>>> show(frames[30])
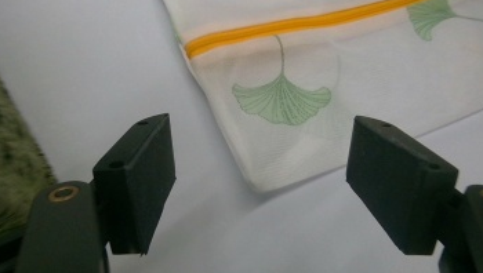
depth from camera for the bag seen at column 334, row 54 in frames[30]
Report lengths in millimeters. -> 189mm
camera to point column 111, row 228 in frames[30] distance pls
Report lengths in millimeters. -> 73mm
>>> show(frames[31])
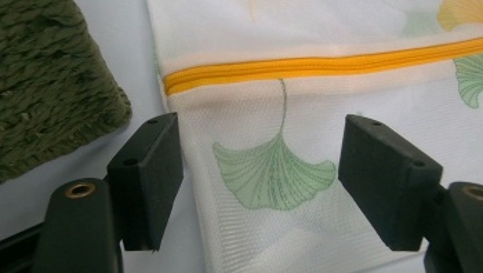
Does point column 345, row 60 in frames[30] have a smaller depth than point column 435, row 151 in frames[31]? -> no
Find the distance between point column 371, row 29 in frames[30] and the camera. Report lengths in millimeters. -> 199mm
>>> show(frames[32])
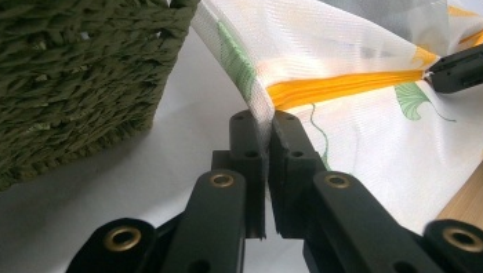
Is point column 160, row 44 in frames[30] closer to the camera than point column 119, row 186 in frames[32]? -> no
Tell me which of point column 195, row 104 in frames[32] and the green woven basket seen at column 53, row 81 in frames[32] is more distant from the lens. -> point column 195, row 104 in frames[32]
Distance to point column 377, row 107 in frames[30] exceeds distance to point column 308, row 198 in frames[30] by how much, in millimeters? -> 26mm
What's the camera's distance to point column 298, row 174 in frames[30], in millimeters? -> 152mm
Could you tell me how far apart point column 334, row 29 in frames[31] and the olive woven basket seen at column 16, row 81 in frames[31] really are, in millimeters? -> 151mm
